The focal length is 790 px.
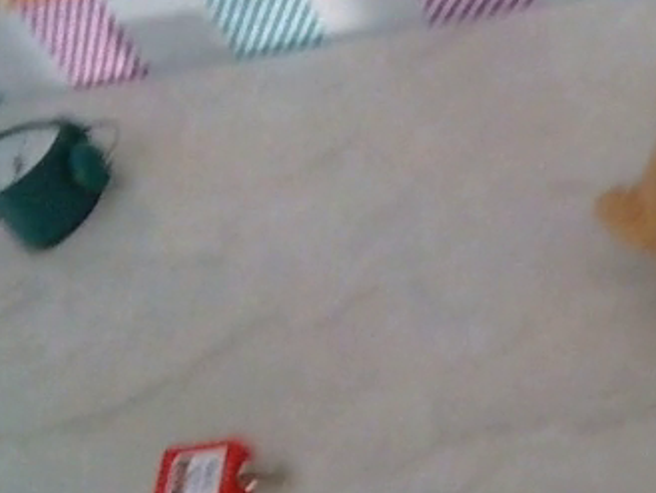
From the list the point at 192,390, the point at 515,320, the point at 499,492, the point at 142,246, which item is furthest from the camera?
the point at 142,246

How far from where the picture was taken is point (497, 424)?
0.363 metres

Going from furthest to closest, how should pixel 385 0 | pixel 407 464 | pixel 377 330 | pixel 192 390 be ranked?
pixel 385 0 > pixel 192 390 > pixel 377 330 > pixel 407 464

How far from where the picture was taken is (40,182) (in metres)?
0.593

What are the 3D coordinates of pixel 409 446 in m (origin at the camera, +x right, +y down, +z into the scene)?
(0.040, 0.098, 0.376)

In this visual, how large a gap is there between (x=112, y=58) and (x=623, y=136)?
0.473 m

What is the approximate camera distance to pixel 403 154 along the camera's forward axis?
52.1 cm

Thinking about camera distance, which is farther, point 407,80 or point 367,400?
point 407,80

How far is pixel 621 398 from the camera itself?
1.129 feet

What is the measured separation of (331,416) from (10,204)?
313mm

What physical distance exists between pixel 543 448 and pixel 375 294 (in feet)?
0.468

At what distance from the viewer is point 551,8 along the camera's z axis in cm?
55.9

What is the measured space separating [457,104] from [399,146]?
0.161ft

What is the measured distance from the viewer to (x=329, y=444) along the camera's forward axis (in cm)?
39.7

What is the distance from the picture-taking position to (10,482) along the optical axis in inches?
18.67

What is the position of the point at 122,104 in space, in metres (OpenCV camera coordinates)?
(-0.173, -0.119, 0.718)

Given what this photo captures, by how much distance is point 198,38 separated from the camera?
0.697 meters

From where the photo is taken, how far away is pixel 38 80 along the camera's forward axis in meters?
0.789

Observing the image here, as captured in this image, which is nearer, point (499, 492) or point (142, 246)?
point (499, 492)

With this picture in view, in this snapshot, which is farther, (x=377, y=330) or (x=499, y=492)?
(x=377, y=330)

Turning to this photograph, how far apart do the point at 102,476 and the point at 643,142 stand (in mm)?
361

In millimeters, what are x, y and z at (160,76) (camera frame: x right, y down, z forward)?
(-142, -145, 723)

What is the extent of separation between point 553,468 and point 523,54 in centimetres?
30.8
